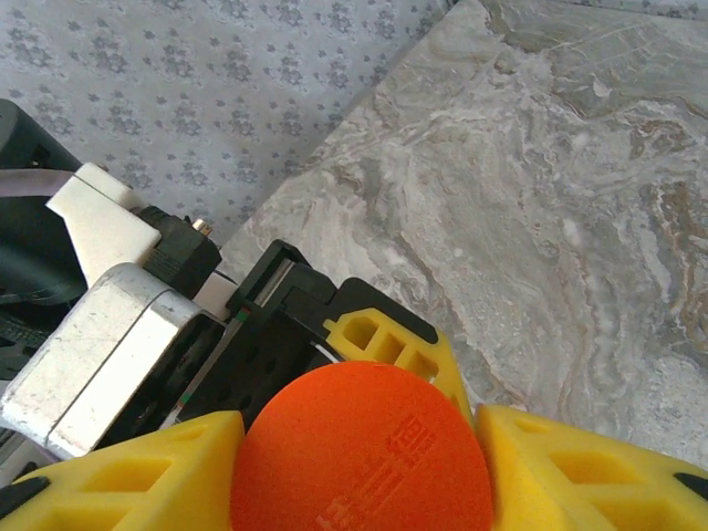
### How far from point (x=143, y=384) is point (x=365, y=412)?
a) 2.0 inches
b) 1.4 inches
a) 2.0 inches

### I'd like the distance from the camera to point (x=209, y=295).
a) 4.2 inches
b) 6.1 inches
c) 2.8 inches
b) 6.1 inches

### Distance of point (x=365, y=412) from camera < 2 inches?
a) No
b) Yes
a) No

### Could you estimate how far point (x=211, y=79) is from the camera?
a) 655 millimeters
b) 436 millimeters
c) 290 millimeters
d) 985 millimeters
a) 655 millimeters

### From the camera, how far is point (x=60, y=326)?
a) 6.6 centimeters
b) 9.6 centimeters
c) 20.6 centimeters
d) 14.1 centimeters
b) 9.6 centimeters

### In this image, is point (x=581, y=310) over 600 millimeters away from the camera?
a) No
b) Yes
a) No

